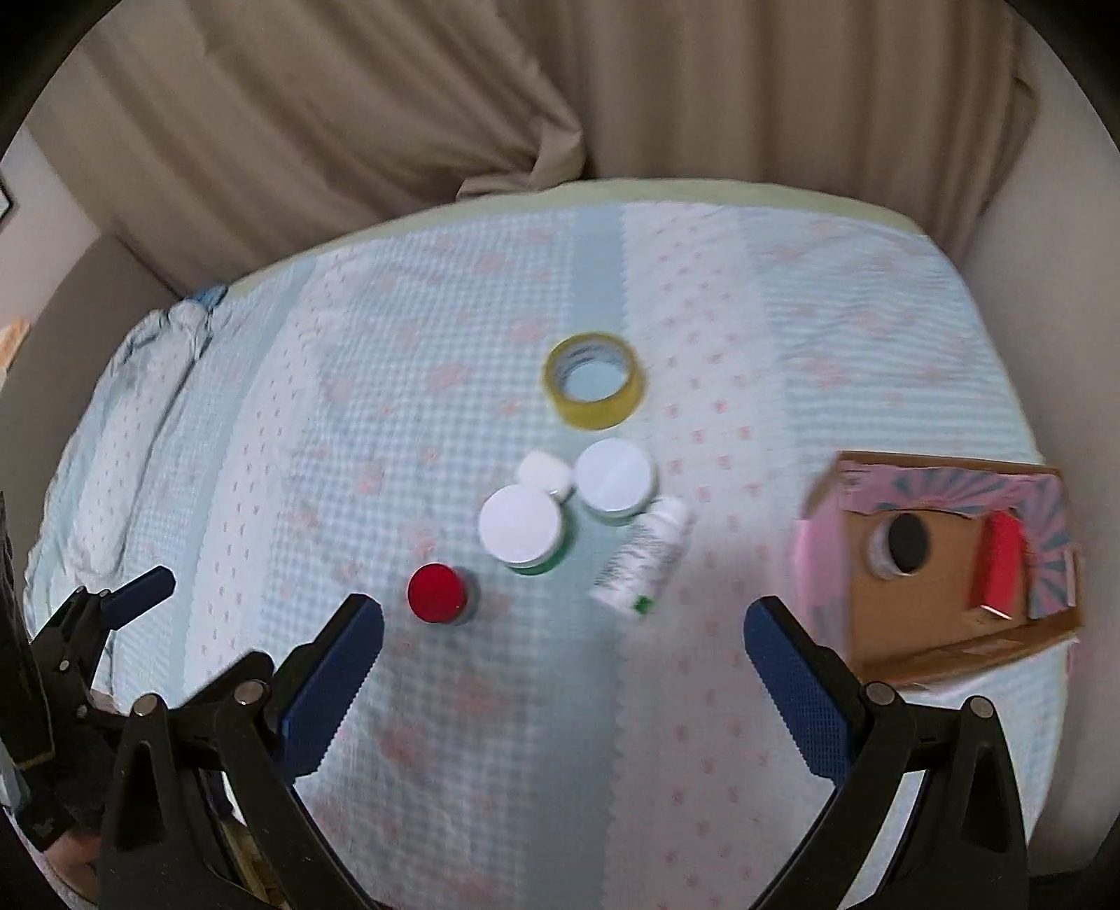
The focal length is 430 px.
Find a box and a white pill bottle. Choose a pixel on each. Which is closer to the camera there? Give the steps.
Box: pixel (900, 630), depth ≈ 27.3 cm
White pill bottle: pixel (631, 579), depth ≈ 32.3 cm
Comparison: 27.3 < 32.3
Closer to the camera: box
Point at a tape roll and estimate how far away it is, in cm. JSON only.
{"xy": [573, 352], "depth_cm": 43.2}
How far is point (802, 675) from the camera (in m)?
0.073
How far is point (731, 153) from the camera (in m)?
0.573
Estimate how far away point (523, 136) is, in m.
0.567
